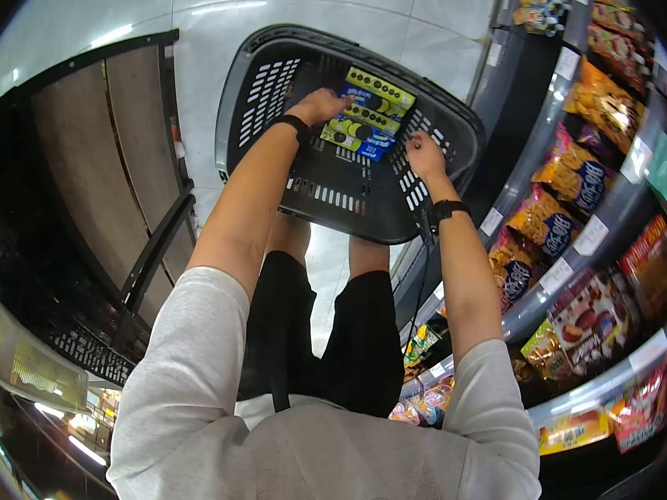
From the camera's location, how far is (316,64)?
67.5cm

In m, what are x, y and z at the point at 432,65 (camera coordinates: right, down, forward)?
(0.318, -0.588, 0.615)

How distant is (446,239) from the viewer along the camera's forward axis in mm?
380

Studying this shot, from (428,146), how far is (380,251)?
306 mm

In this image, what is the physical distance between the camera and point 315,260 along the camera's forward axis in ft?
4.76

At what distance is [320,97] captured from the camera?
393mm

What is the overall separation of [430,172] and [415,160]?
0.04 meters

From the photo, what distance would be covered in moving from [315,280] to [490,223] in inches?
42.61

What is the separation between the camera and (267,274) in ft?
1.82

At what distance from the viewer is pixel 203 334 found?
0.17 metres

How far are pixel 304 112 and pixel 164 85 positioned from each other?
0.72 m

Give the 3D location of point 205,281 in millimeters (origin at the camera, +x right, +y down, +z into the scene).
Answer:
(-110, 27, 201)

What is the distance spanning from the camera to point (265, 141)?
0.30 meters

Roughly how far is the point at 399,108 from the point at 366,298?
58.5cm

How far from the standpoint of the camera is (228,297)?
8.03 inches

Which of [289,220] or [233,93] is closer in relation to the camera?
[233,93]

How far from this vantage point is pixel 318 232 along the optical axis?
54.23 inches

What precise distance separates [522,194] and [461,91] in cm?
44.4

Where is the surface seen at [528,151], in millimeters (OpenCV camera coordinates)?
(499, -251, 478)
